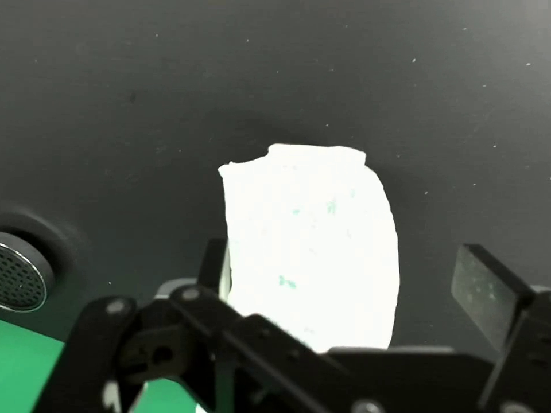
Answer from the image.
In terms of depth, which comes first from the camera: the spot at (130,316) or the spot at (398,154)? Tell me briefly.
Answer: The spot at (130,316), by the look of it.
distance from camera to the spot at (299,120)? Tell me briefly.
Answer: Somewhere near 0.314 m.
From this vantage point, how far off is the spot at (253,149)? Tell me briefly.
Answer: Close to 0.332 m.
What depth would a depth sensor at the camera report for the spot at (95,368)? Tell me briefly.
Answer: Estimated at 0.085 m.
